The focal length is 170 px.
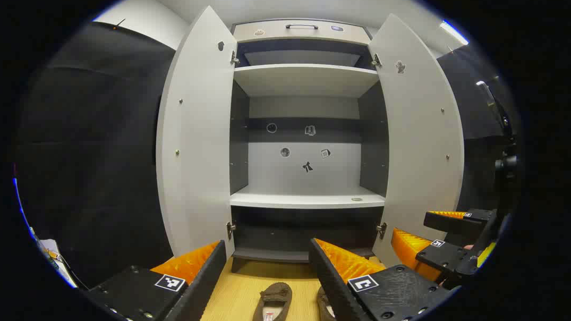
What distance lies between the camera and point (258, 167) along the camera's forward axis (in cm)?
66.8

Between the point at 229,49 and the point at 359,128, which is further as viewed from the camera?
the point at 359,128

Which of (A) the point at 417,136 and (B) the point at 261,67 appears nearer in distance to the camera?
(A) the point at 417,136

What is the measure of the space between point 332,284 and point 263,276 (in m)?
0.500

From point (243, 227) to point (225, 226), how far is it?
0.687 ft

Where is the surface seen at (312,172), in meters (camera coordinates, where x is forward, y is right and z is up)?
(0.675, 0.110, -0.056)

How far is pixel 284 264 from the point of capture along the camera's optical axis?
49.9 cm

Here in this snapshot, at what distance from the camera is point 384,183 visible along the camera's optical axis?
441 millimetres

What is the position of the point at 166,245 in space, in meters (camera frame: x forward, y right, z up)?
(0.653, -0.650, -0.525)

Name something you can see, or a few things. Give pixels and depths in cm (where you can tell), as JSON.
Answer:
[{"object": "tall white two-door shoe cabinet", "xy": [306, 134], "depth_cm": 68.3}, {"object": "pale wooden floor", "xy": [237, 299]}]

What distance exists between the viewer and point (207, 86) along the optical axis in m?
0.306

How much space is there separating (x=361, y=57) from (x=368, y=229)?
27.16 inches

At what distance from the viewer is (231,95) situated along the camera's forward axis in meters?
0.475

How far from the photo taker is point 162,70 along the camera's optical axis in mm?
666

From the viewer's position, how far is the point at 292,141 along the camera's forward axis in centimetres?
68.0

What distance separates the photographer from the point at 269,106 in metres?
0.684

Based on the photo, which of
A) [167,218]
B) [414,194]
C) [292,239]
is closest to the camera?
[167,218]

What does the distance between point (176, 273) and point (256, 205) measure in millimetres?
338
